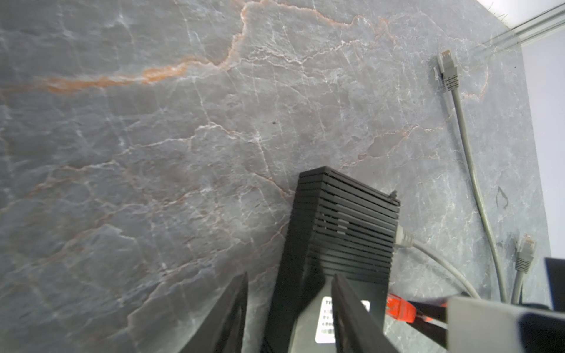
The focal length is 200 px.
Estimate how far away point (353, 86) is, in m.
0.161
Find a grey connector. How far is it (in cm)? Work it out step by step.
Pixel: (448, 63)
Edge pixels: (444, 51), (453, 89)
Apparent size = sqrt((453 - 444)^2 + (89 - 51)^2) = 39 px
Physical size: about 4.2 cm
Distance = focal length * physical size / apparent size = 200 * 4.2 / 39 = 21.5 cm
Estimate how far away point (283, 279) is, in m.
0.108
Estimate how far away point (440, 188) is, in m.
0.213
